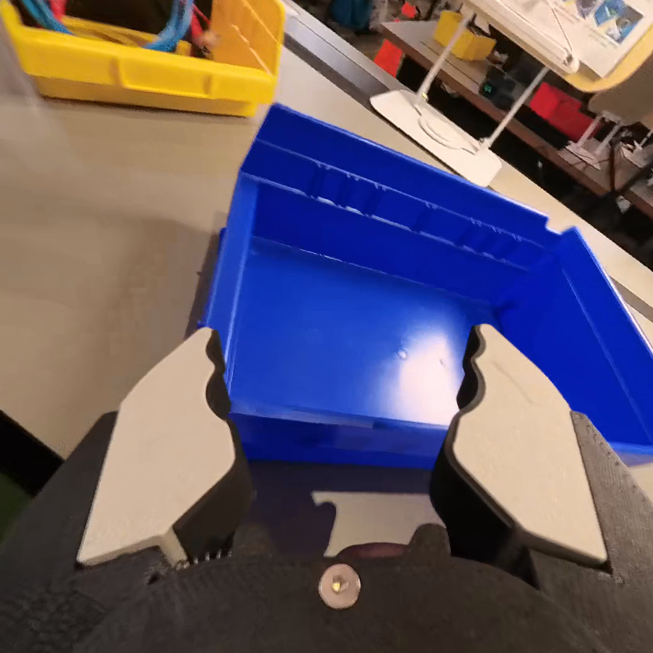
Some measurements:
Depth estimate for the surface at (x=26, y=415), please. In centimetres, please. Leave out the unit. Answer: 18.0
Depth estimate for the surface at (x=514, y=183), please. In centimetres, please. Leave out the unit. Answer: 59.6
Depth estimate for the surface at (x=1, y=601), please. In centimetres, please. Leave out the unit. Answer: 5.3
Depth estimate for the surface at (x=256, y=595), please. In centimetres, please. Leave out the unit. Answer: 4.7
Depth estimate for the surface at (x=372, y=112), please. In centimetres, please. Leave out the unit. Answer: 54.6
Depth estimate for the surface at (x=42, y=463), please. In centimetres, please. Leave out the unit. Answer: 19.3
